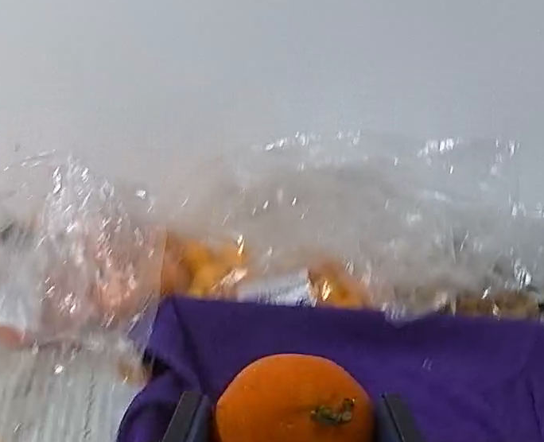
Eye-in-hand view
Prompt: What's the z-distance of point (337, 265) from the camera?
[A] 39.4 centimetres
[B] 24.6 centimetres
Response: [A]

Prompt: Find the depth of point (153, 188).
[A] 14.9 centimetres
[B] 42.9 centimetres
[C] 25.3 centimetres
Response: [B]

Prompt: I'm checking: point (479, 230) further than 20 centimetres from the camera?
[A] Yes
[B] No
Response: [A]

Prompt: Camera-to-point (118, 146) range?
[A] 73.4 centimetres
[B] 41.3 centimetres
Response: [B]

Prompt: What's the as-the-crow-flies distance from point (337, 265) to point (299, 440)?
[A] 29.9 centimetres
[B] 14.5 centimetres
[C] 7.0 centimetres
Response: [A]

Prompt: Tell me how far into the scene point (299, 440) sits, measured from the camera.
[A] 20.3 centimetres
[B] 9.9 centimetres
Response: [B]

